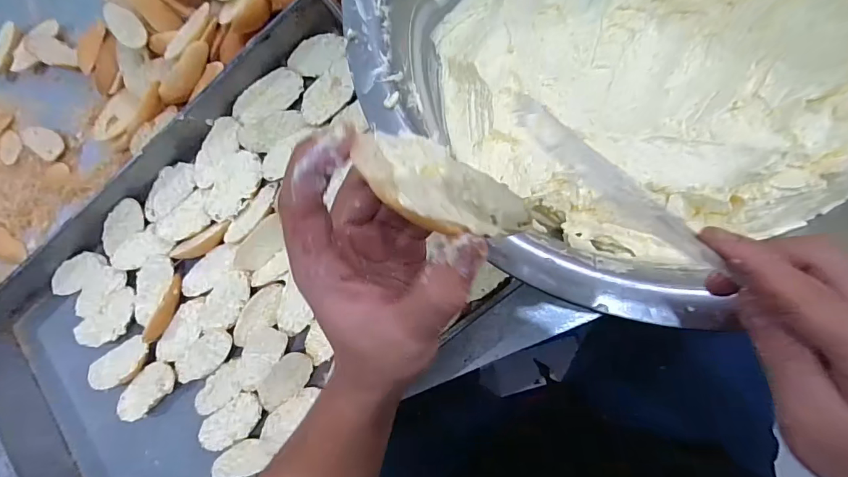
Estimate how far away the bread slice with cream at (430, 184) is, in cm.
17.4
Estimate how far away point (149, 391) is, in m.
0.494
